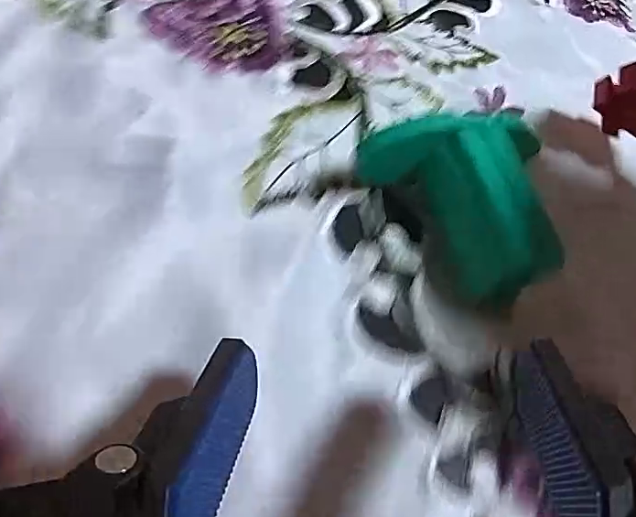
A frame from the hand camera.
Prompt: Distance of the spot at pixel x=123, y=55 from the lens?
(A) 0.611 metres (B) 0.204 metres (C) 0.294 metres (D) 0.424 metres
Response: (B) 0.204 metres

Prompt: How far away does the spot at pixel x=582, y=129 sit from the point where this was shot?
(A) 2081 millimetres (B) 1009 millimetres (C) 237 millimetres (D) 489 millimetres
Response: (C) 237 millimetres

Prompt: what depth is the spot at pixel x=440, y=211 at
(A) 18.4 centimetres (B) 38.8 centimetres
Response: (A) 18.4 centimetres

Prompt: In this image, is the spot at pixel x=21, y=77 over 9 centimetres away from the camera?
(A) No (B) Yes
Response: (B) Yes

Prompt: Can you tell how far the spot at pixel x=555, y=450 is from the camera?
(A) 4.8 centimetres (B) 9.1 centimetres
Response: (B) 9.1 centimetres

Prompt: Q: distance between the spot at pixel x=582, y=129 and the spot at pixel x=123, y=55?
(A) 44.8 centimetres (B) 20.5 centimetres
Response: (B) 20.5 centimetres

